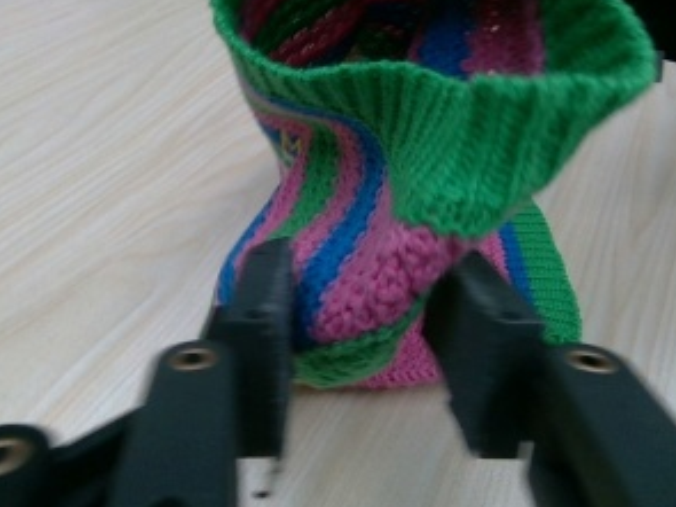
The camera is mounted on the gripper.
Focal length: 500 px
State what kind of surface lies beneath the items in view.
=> a pale wood-grain surface
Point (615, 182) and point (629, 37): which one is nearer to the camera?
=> point (629, 37)
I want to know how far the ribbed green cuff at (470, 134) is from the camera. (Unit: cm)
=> approx. 7.3 cm
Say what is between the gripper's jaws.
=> a colourful knitted item
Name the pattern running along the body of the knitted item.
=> coloured stripes
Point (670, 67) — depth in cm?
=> approx. 34.8 cm
